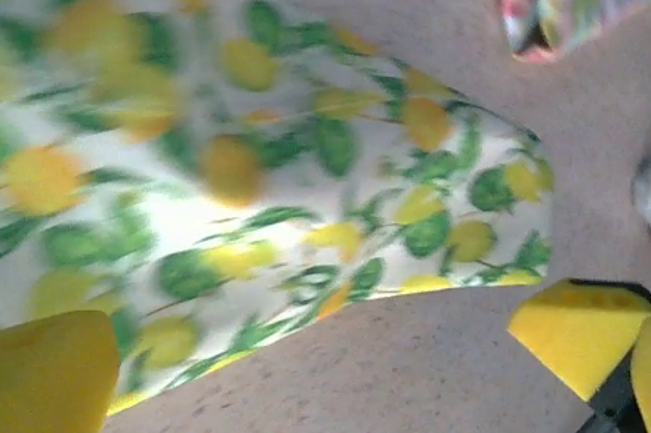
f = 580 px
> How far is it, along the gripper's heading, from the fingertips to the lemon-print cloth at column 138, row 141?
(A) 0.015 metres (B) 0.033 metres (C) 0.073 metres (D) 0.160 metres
C
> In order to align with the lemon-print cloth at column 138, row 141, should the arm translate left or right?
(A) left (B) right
A
